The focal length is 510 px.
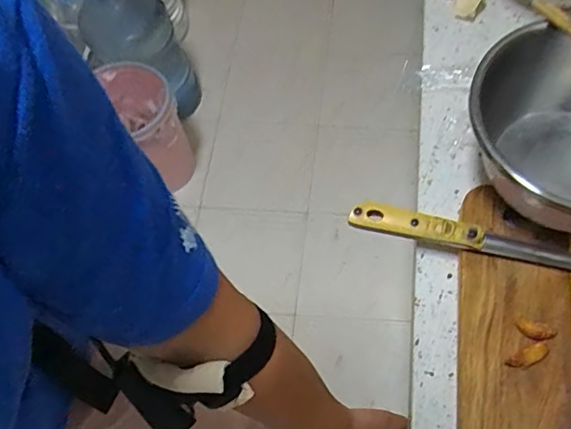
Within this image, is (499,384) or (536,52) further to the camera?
(536,52)

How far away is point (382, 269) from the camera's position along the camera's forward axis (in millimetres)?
1295

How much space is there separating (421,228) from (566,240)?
0.448 feet

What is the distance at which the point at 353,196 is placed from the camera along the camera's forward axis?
1.50 metres

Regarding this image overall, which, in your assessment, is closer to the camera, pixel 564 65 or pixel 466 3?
pixel 564 65

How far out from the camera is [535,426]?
0.37m

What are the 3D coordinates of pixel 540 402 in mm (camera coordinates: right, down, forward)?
(211, 155, 378)

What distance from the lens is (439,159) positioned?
54.3 cm

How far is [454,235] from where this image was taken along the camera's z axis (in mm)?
449

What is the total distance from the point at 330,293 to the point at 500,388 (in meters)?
1.01

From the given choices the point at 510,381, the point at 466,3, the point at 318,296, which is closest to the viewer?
the point at 510,381

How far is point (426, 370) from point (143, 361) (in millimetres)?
235

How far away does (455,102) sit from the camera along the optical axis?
572 mm

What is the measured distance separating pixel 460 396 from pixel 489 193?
0.20 m

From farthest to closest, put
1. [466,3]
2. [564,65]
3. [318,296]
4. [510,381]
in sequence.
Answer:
[318,296]
[466,3]
[564,65]
[510,381]

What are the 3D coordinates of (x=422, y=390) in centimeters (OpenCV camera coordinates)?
(12.1, 15.5, 42.1)

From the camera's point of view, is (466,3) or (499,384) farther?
(466,3)

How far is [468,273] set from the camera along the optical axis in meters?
0.44

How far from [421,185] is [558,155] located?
0.482 ft

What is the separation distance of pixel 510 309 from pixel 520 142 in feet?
0.64

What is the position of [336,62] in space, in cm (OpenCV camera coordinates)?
(23.1, -61.9, 220.3)

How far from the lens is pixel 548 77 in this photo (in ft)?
1.52

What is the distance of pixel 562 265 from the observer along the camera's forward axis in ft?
1.41
